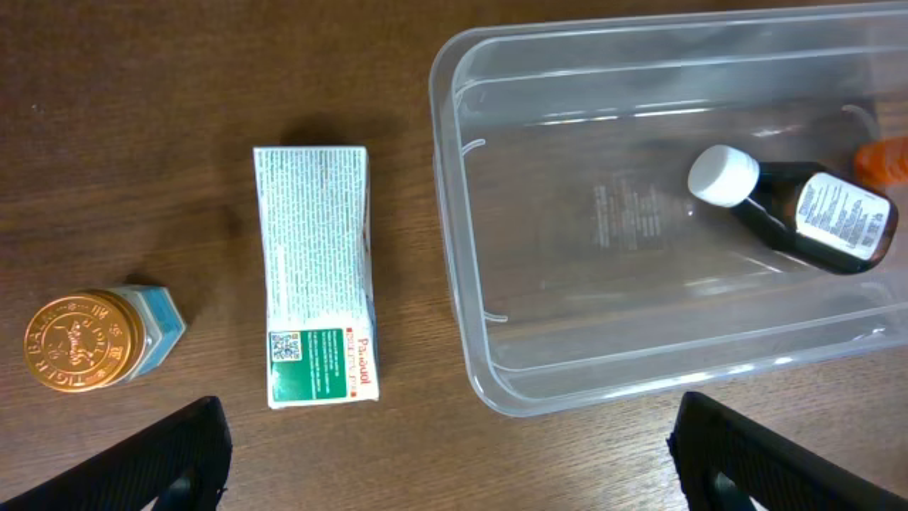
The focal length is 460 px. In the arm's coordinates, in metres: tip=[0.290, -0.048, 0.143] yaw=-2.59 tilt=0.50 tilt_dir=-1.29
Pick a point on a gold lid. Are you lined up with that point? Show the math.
Gold lid: pixel (87, 328)
Spot straight below the gripper: (411, 326)
Gap right in the picture ≈ -0.129 m
Gap up in the picture ≈ 0.006 m
Picture right, in the arm's axes = (cos(yaw), sin(yaw)) = (cos(-2.59), sin(-2.59)) = (-0.852, -0.524)
Picture up, in the arm's axes = (-sin(yaw), cos(yaw)) = (0.524, -0.852)
Move = gap right * picture right + gap up * picture up = -0.129 * (-0.852, -0.524) + 0.006 * (0.524, -0.852) = (0.113, 0.062) m
Target = tip + move = (0.290, -0.048) + (0.113, 0.062) = (0.403, 0.014) m
Length of the move = sqrt(0.113^2 + 0.062^2) = 0.129 m
Lined up (within 0.02 m)? 0.129 >= 0.02, so no
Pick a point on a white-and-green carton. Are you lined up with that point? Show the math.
White-and-green carton: pixel (309, 178)
Spot straight below the gripper: (411, 326)
Gap right in the picture ≈ -0.048 m
Gap up in the picture ≈ 0.072 m
Picture right, in the arm's axes = (cos(yaw), sin(yaw)) = (cos(-2.59), sin(-2.59)) = (-0.852, -0.524)
Picture up, in the arm's axes = (-sin(yaw), cos(yaw)) = (0.524, -0.852)
Move = gap right * picture right + gap up * picture up = -0.048 * (-0.852, -0.524) + 0.072 * (0.524, -0.852) = (0.079, -0.036) m
Target = tip + move = (0.290, -0.048) + (0.079, -0.036) = (0.369, -0.084) m
Length of the move = sqrt(0.079^2 + (-0.036)^2) = 0.087 m
Lined up (within 0.02 m)? 0.087 >= 0.02, so no
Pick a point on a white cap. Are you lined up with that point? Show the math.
White cap: pixel (724, 176)
Spot straight below the gripper: (411, 326)
Gap right in the picture ≈ 0.164 m
Gap up in the picture ≈ 0.081 m
Picture right, in the arm's axes = (cos(yaw), sin(yaw)) = (cos(-2.59), sin(-2.59)) = (-0.852, -0.524)
Picture up, in the arm's axes = (-sin(yaw), cos(yaw)) = (0.524, -0.852)
Move = gap right * picture right + gap up * picture up = 0.164 * (-0.852, -0.524) + 0.081 * (0.524, -0.852) = (-0.097, -0.155) m
Target = tip + move = (0.290, -0.048) + (-0.097, -0.155) = (0.193, -0.203) m
Length of the move = sqrt((-0.097)^2 + (-0.155)^2) = 0.183 m
Lined up (within 0.02 m)? 0.183 >= 0.02, so no
